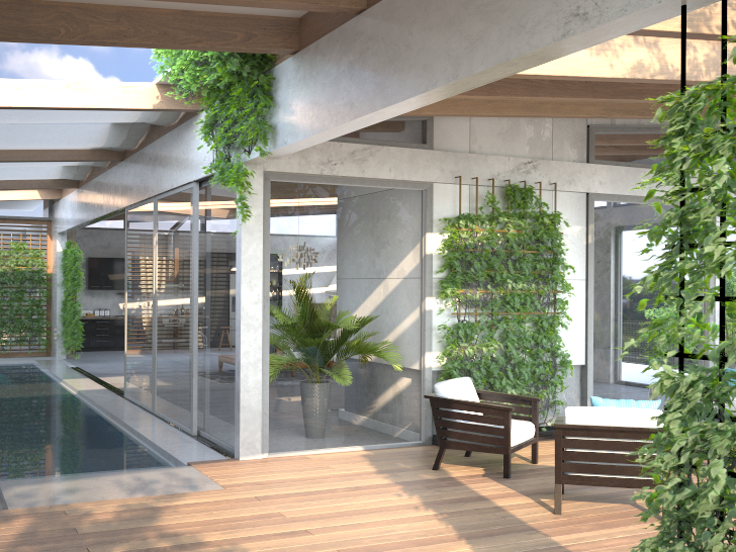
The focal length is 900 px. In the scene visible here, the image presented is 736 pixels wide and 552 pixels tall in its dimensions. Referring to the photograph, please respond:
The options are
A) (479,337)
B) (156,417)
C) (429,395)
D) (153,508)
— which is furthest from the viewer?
(156,417)

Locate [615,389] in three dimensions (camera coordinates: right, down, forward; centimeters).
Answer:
(280, 129, 1018)

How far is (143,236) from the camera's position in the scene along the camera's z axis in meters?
11.9

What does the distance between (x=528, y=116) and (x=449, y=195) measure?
112 cm

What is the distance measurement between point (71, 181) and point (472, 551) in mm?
13466

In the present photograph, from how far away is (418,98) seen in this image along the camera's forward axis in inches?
210

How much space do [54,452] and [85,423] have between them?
76.5 inches

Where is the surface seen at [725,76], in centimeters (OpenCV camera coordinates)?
(133, -75, 337)

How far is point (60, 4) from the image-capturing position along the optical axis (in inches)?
244

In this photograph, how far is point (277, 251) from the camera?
838 centimetres

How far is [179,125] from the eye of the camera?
1025cm

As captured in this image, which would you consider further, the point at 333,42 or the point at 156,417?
the point at 156,417

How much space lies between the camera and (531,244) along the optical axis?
9464mm

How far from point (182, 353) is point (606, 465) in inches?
210

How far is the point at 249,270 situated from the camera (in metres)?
8.19

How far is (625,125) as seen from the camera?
33.5 ft

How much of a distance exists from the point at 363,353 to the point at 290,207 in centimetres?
159

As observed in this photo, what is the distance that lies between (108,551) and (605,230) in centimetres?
676

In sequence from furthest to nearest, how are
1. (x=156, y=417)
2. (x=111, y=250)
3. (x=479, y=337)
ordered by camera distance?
(x=111, y=250)
(x=156, y=417)
(x=479, y=337)

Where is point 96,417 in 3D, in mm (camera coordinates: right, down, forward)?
(-3447, 1791, 11337)

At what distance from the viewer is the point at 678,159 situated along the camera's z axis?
342 cm

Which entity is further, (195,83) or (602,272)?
(602,272)

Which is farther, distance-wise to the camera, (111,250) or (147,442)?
(111,250)
